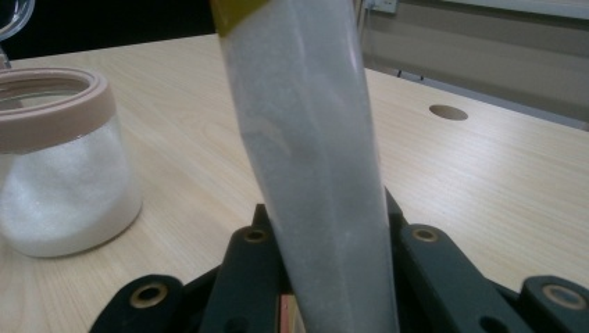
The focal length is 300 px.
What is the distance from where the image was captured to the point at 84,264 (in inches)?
7.15

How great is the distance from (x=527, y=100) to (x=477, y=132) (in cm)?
85.0

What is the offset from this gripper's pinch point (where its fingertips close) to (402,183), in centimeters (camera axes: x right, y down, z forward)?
(8.6, 0.9, 15.2)

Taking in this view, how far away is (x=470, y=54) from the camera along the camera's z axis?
102.9 cm

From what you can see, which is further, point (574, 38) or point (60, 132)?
point (574, 38)

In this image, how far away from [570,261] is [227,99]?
1.202 ft

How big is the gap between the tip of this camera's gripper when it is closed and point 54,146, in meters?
0.130

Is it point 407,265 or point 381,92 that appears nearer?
point 407,265

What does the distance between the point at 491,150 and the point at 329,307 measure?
0.330m

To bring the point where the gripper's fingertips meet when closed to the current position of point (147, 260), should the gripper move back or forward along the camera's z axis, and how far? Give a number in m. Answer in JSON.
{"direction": "forward", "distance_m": 0.074}

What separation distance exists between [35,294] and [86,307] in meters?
0.032

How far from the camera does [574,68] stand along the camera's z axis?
87.6 centimetres

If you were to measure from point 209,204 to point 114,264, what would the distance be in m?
0.072

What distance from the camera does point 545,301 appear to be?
5.7 centimetres

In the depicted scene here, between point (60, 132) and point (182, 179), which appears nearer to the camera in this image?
point (60, 132)

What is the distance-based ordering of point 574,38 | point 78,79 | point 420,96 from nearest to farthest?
point 78,79 → point 420,96 → point 574,38

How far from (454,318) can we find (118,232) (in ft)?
0.676

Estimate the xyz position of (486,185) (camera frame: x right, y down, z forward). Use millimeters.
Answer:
(173, 17, 268)

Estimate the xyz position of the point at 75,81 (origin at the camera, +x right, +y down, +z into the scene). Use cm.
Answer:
(-13.1, -5.1, 18.0)

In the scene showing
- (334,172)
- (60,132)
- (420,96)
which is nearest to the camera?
(334,172)

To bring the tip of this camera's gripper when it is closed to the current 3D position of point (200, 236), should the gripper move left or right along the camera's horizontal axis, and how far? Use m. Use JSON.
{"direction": "left", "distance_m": 0.072}

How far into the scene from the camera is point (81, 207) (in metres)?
0.172

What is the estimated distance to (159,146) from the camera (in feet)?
0.963

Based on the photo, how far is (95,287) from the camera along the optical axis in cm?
16.9

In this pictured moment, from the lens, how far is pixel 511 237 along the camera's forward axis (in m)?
0.218

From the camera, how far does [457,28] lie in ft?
3.356

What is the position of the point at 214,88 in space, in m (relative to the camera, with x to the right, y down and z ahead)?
(-0.111, -0.110, 0.423)
